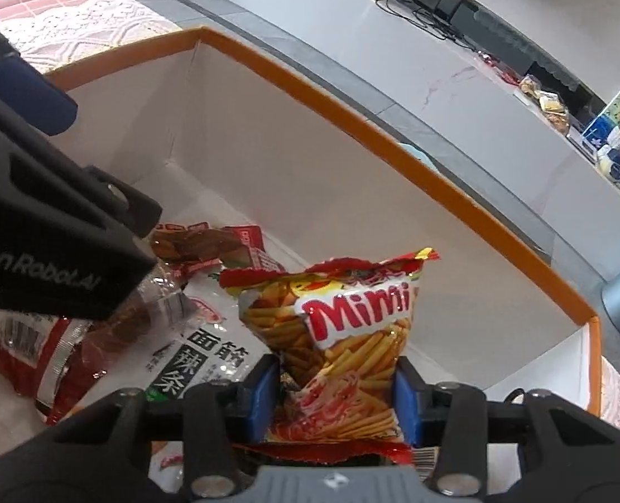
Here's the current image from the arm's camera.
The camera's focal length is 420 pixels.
From the viewpoint of this shot, is the spot at pixel (522, 14) under 200 centimetres away? Write 1 for yes and 0 for no.
=> 1
Camera-to-spot at pixel (8, 415) range?
=> around 14.3 centimetres
How far back from the lens is the spot at pixel (533, 339)?
=> around 20.2 centimetres
So how far away from us is the spot at pixel (468, 47) in this picture?
=> around 139.6 centimetres
